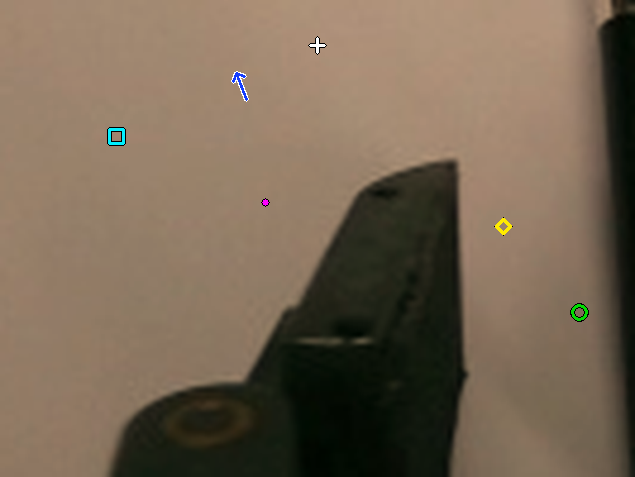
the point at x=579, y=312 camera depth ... 117 millimeters
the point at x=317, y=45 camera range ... 130 millimeters
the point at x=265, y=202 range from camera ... 127 millimeters
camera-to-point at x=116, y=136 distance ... 133 millimeters
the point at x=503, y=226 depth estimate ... 121 millimeters
